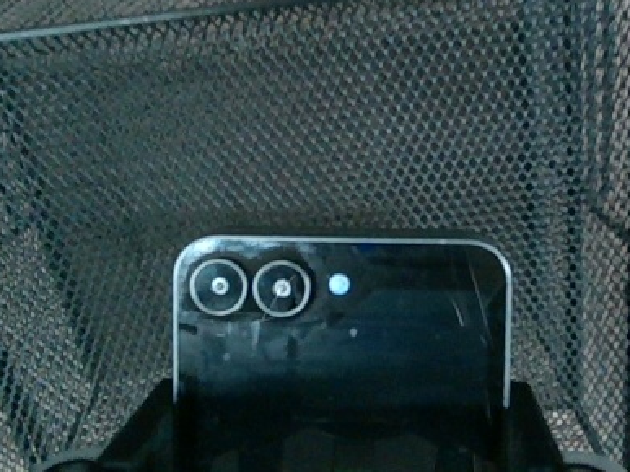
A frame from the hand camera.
Operator: Between the surface at [331, 389] and the small black flip phone near [339, 336], how far is it?
Robot: ~0.5 in
Operator: Depth of the surface at [479, 448] from the viewer?
Robot: ~5.5 in
Operator: Can you tell how far the small black flip phone near [339, 336] is from the camera?
Robot: ~5.5 in
